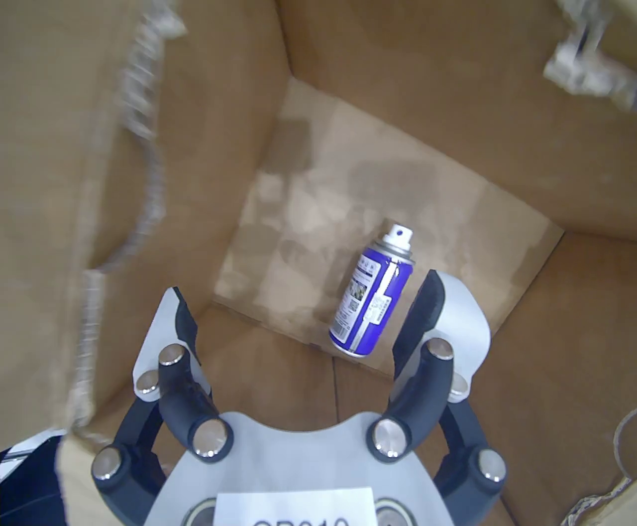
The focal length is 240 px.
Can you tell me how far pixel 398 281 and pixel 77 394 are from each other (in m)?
0.198

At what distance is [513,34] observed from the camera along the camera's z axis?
0.071 metres

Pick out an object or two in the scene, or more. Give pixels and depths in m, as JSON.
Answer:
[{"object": "box floor", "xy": [324, 164], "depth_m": 0.210}, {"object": "blue spray can", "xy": [373, 295], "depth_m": 0.192}]

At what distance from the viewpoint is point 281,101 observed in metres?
0.192

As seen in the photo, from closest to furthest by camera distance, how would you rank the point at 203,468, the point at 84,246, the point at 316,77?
the point at 203,468, the point at 84,246, the point at 316,77

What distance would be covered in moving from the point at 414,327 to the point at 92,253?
0.117 metres

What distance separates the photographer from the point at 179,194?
114 millimetres

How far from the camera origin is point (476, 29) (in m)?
0.076

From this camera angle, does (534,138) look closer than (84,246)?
No

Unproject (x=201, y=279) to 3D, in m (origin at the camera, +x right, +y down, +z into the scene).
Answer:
(-0.088, 0.015, 0.191)

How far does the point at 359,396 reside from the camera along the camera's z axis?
8.70 inches

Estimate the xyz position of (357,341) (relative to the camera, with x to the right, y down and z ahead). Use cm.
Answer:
(3.7, 6.8, 20.1)

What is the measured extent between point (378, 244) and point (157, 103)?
164 mm

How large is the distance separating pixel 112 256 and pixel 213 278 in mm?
131

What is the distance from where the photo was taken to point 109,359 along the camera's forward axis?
0.371ft

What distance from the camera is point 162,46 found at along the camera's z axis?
6.9cm

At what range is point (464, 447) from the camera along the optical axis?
2.71 inches

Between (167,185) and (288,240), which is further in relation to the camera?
(288,240)
